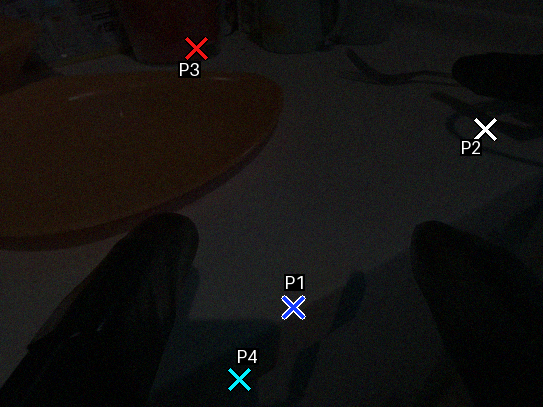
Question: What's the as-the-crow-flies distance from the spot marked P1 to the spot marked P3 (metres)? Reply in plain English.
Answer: Straight-line distance, the spot marked P1 to the spot marked P3: 0.354 m.

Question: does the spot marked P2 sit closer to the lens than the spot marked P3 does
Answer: yes

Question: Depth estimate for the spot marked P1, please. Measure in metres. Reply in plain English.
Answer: The estimated depth of the spot marked P1 from the camera is 0.138 m.

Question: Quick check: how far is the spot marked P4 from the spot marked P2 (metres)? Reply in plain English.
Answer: In the real scene, the spot marked P4 and the spot marked P2 are separated by 0.235 m, point to point.

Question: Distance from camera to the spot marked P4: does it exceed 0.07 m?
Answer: yes

